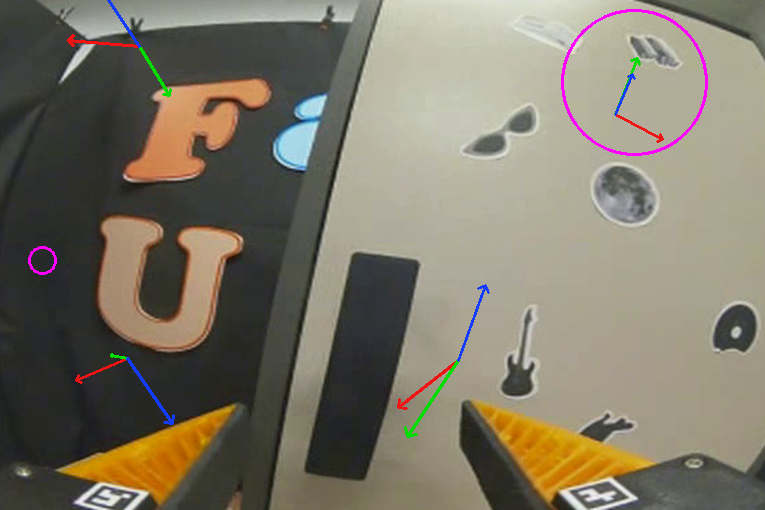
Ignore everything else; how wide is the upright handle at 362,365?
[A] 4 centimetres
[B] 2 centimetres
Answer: [A] 4 centimetres
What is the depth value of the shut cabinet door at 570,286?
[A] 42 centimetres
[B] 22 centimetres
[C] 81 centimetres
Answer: [B] 22 centimetres
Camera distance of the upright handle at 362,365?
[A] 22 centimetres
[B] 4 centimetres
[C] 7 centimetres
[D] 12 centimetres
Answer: [A] 22 centimetres
